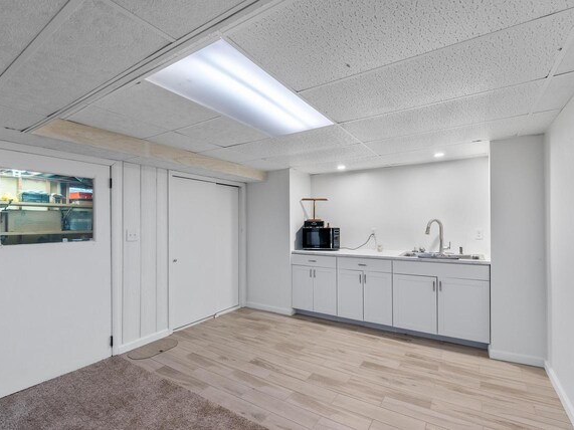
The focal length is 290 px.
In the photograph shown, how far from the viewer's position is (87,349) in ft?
9.58

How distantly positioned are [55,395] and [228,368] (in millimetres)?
1410

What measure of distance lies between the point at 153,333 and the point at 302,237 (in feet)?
8.05

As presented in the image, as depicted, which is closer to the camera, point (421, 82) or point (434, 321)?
point (421, 82)

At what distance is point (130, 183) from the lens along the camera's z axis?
332 cm

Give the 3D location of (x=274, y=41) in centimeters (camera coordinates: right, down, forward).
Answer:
(-6, -80, 136)

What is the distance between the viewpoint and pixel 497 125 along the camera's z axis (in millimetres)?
2566

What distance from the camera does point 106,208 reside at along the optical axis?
3.09 metres

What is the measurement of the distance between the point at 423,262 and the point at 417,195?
1.11 metres

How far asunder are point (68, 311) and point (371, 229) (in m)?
3.87

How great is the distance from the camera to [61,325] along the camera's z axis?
2.74 m

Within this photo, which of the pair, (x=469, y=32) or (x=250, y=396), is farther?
(x=250, y=396)

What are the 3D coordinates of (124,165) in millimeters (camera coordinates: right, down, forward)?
(-1796, -549, 3242)

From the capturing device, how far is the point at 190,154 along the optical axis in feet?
11.2

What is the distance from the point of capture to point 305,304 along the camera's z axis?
4388 millimetres

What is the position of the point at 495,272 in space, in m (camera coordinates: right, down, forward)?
(2.15, 0.60, 3.06)

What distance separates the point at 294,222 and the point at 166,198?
6.16ft

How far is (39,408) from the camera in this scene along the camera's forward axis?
7.39 feet

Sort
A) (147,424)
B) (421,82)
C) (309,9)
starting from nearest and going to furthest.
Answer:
(309,9) → (421,82) → (147,424)

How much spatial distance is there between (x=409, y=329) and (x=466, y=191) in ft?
6.28

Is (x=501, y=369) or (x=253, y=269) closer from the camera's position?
(x=501, y=369)

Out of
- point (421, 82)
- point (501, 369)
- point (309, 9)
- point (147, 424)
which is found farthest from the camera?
point (501, 369)

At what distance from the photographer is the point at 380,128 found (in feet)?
8.52
